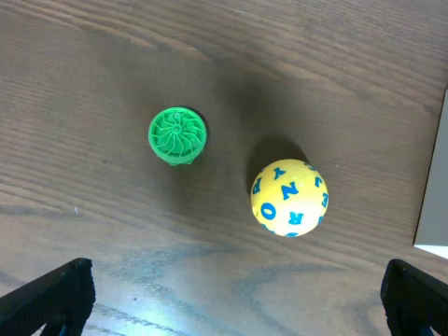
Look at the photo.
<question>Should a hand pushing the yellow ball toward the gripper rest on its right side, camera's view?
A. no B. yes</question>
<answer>B</answer>
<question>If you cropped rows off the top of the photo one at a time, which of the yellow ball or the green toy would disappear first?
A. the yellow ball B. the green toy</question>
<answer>B</answer>
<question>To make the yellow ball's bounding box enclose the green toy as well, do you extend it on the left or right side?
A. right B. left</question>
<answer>B</answer>
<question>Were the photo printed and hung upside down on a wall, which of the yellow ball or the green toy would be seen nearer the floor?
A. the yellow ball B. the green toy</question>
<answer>B</answer>
